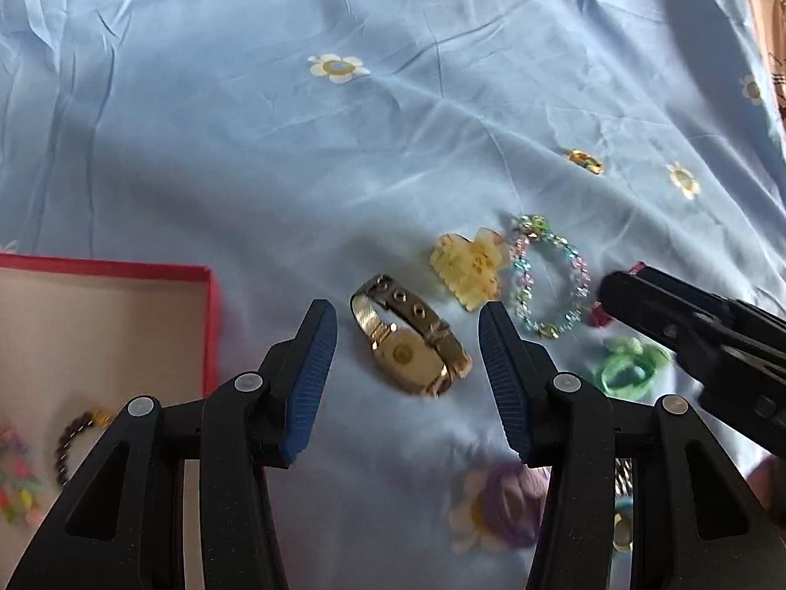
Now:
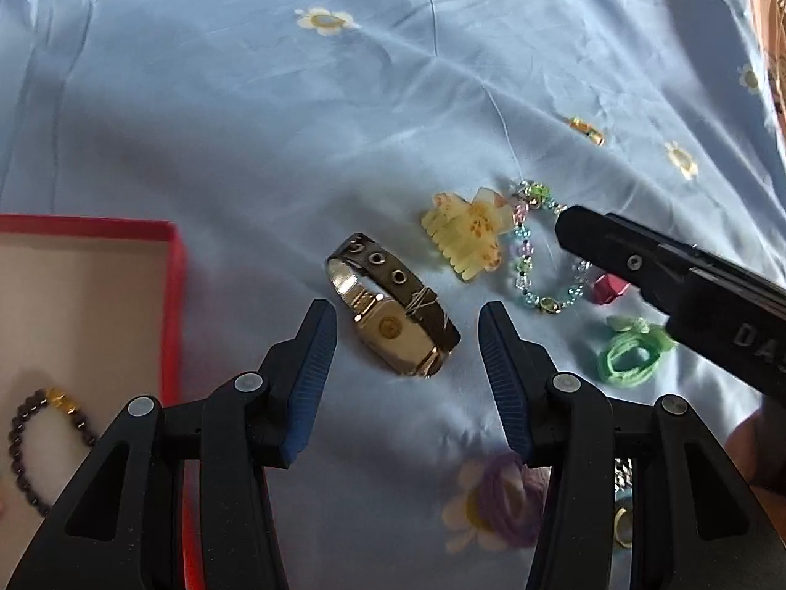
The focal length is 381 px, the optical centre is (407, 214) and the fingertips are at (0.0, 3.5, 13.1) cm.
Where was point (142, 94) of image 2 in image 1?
[170, 144]
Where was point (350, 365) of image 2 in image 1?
[365, 385]
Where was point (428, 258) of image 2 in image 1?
[437, 293]
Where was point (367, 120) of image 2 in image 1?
[378, 166]
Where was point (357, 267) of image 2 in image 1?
[382, 304]
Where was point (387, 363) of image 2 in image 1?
[400, 384]
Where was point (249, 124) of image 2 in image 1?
[271, 173]
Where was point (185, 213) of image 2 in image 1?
[217, 256]
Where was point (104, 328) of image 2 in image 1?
[149, 360]
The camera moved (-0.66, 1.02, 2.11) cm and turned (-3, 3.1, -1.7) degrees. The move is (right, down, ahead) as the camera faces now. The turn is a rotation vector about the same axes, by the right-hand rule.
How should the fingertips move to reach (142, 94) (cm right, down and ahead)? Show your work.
Match in image 1: (170, 144)
Lens distortion: too large to triangulate
Depth by eye ≈ 17.9 cm
Right of the camera ≈ -15.8 cm
Down from the camera ≈ -7.1 cm
Offset = (right, down, depth) - fingertips = (-15.8, -7.1, 17.9) - (0.0, 3.5, 13.1) = (-15.8, -10.6, 4.8) cm
Between the fingers? no
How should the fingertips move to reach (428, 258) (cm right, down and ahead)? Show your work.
Match in image 1: (437, 293)
Lens distortion: small
With the camera's turn undone = (437, 293) rotated by (3, -3.1, 1.7) degrees = (414, 273)
Disparity in y = 273 - 258 = 15 px
Pixels from centre = 273 - 214 = 59 px
Depth = (focal length · move down - pixels from centre · move ahead) / disparity = (381 · 1.02 - 59 · 2.11) / 15 = (388.62 - 124.49) / 15 = 264.13 / 15 = 17.6 cm
Right of the camera = (x - centre x) · depth / focal length = (428 - 407) · 17.6 / 381 = 1.0 cm
Down from the camera = (y - centre y) · depth / focal length = (258 - 214) · 17.6 / 381 = 2.0 cm
Offset = (right, down, depth) - fingertips = (1.0, 2.0, 17.6) - (0.0, 3.5, 13.1) = (1.0, -1.5, 4.5) cm
Between the fingers? no
